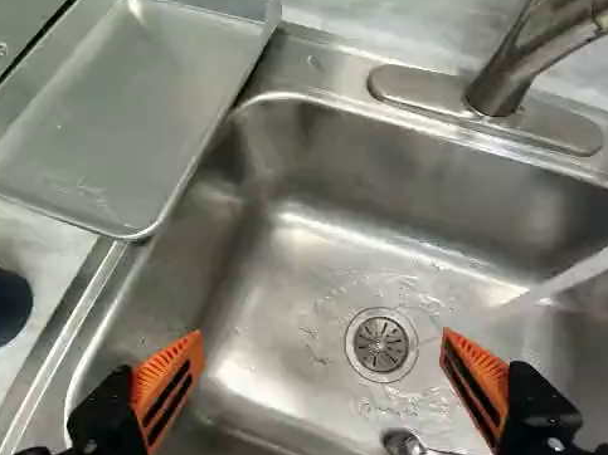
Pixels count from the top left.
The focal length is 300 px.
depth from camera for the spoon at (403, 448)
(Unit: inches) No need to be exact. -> 15in, roughly.
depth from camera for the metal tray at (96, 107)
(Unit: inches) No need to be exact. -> 14in, roughly.
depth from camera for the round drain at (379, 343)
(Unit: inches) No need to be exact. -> 17in, roughly.
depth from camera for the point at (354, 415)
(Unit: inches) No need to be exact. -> 16in, roughly.
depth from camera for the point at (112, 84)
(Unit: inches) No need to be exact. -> 15in, roughly.
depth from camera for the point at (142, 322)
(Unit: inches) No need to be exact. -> 11in, roughly.
